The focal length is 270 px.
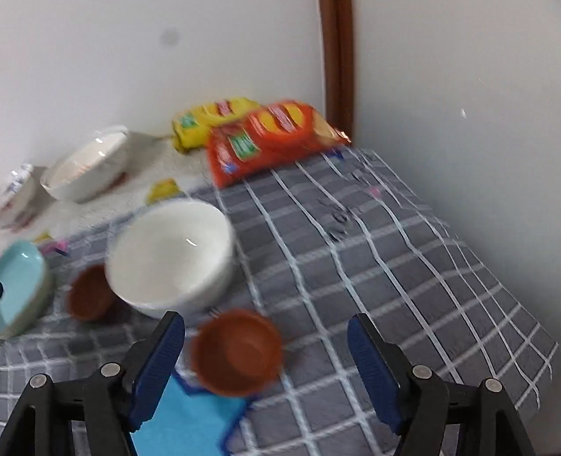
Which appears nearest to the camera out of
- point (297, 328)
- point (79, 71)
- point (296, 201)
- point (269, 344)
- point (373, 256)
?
point (269, 344)

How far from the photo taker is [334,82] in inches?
21.33

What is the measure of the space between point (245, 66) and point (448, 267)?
0.519 metres

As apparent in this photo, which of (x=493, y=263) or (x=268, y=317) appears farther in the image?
(x=493, y=263)

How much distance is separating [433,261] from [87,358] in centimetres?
36.7

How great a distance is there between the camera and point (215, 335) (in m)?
0.200

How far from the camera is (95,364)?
0.193 meters

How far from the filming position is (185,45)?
0.425 m

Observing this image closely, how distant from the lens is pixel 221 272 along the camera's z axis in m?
0.210

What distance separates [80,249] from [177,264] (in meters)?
0.187

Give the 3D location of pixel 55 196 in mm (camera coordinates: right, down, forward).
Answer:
(-389, -63, 349)

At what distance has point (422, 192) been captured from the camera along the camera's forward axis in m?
0.446

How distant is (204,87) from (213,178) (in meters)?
0.259

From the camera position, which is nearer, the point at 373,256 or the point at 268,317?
the point at 268,317

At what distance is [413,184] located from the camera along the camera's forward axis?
1.522 feet

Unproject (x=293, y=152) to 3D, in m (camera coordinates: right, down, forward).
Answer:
(0.018, -0.106, 0.370)

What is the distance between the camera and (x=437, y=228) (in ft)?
0.926

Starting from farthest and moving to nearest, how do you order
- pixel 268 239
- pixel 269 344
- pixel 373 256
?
pixel 268 239, pixel 373 256, pixel 269 344

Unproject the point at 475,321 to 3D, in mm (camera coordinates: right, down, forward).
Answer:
(185, 84, 195)

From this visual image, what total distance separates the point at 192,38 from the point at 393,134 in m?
0.436

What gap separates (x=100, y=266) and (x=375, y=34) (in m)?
0.572

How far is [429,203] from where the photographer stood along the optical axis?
0.432 metres

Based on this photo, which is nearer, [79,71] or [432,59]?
[432,59]
